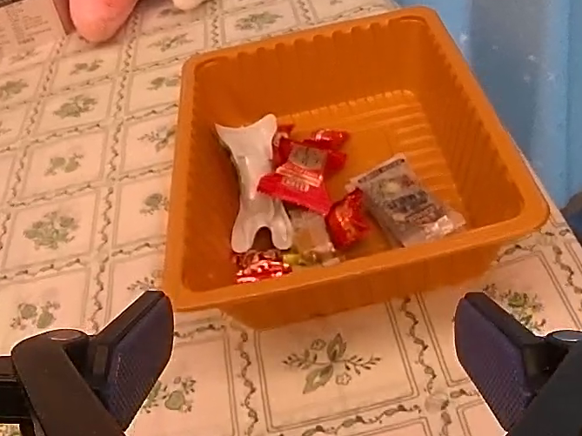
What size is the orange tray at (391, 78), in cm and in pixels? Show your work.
Actual size ≈ 21.2 cm
Edges: (171, 205), (504, 130)
Apparent size = √((504 - 171)² + (205 - 130)²) = 341 px
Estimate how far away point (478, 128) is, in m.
0.412
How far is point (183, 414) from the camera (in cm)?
34.9
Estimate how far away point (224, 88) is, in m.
0.541
